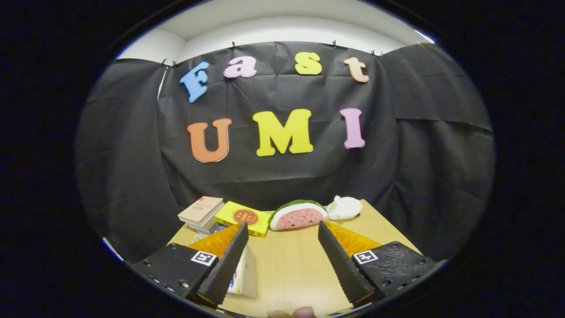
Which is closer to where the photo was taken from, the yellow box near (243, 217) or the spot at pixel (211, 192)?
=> yellow box near (243, 217)
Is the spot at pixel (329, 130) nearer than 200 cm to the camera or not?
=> Yep.
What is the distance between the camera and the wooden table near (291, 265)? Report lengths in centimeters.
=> 39.2
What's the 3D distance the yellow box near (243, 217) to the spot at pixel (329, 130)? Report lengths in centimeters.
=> 78.1
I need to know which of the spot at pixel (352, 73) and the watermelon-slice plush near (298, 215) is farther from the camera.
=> spot at pixel (352, 73)
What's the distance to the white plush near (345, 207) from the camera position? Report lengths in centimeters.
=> 63.3
